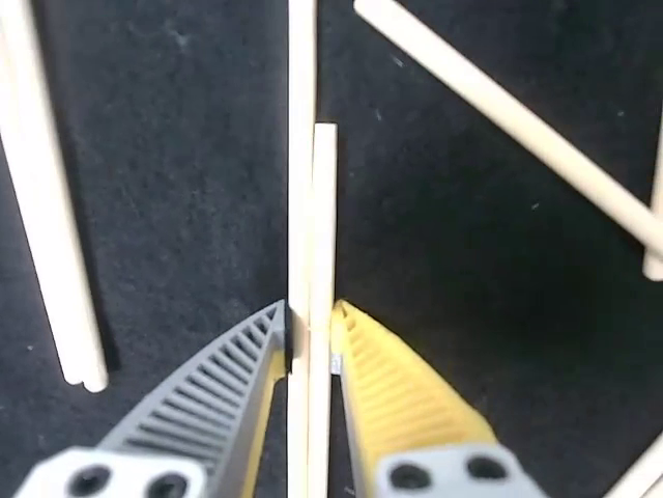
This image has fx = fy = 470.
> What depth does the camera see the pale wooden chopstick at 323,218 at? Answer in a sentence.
The camera is separated from the pale wooden chopstick at 323,218 by 13.2 cm.
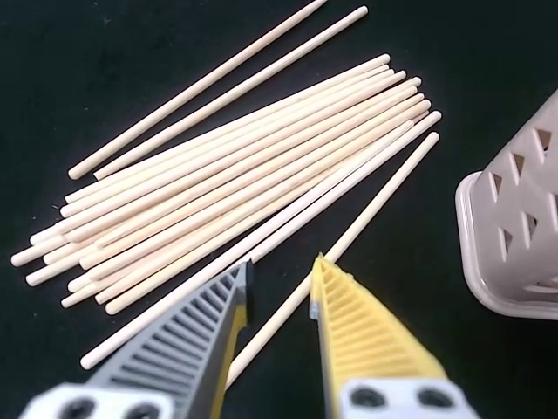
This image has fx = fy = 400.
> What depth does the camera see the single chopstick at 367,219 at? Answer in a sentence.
The camera is separated from the single chopstick at 367,219 by 19.2 cm.
